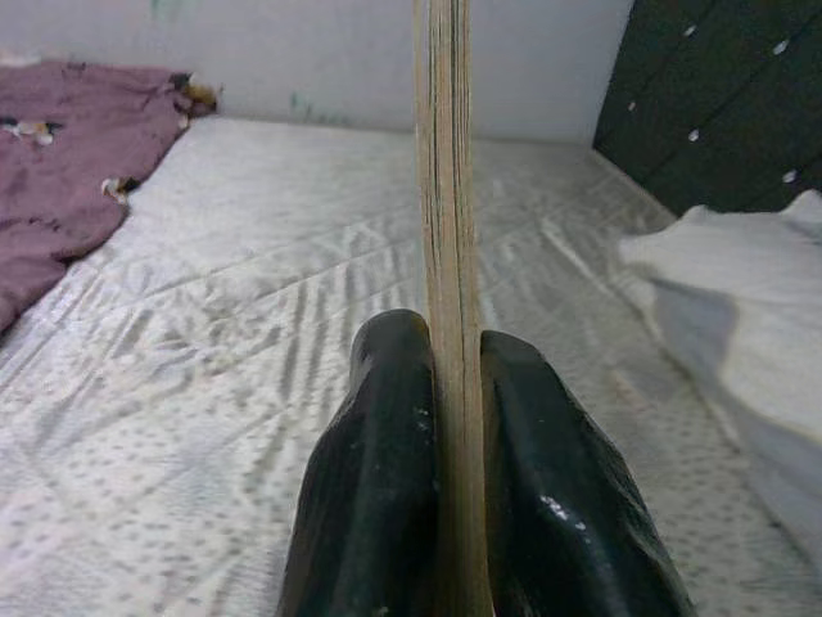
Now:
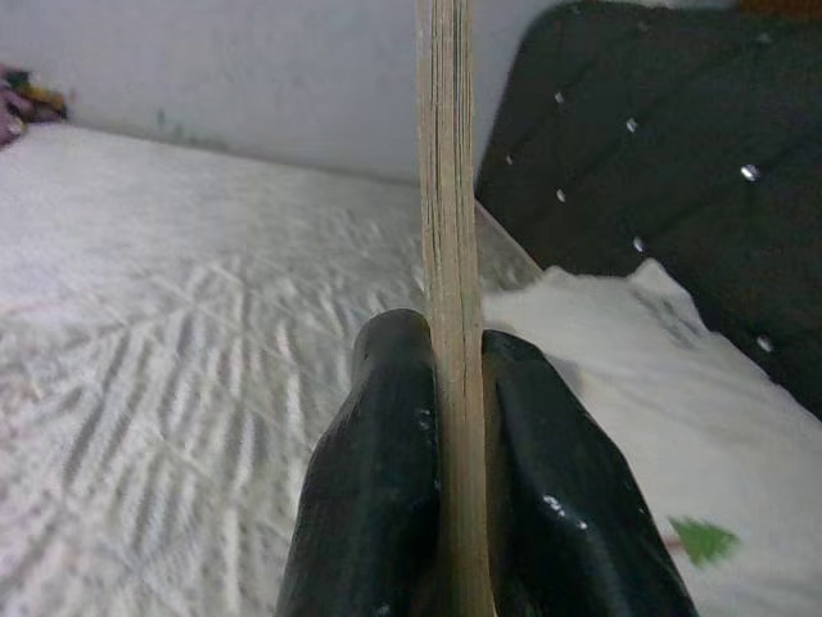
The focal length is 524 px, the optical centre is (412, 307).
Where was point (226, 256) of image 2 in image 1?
[369, 218]
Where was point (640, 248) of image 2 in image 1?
[791, 181]
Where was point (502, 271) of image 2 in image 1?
[631, 218]
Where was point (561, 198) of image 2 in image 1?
[696, 138]
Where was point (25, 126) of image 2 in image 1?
[188, 121]
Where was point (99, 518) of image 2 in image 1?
[313, 425]
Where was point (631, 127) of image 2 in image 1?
[779, 51]
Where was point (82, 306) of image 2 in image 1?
[264, 264]
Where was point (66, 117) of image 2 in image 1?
[216, 110]
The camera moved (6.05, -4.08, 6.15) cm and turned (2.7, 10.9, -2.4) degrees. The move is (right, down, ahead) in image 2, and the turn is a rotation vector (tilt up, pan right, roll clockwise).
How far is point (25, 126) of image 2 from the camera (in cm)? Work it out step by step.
Same point in image 1: (188, 121)
Lens distortion: small
Corrected for the turn = (188, 121) rotated by (-2.7, -10.9, 2.4) degrees = (72, 118)
Shift in x = 72 − 25 = 47 px
Pixels from centre = 72 − 412 = -340 px
Depth = (focal length × move right − pixels from centre × move ahead) / shift = (524 × 6.05 − (-340) × 6.15) / 47 = (3170.2 − (-2091)) / 47 = 5261.2 / 47 = 111.9 cm
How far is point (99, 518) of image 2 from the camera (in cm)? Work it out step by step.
Same point in image 1: (313, 425)
Lens distortion: small
Corrected for the turn = (313, 425) rotated by (-2.7, -10.9, 2.4) degrees = (197, 452)
Shift in x = 197 − 99 = 98 px
Pixels from centre = 197 − 412 = -215 px
Depth = (focal length × move right − pixels from centre × move ahead) / shift = (524 × 6.05 − (-215) × 6.15) / 98 = (3170.2 − (-1322.25)) / 98 = 4492.45 / 98 = 45.8 cm
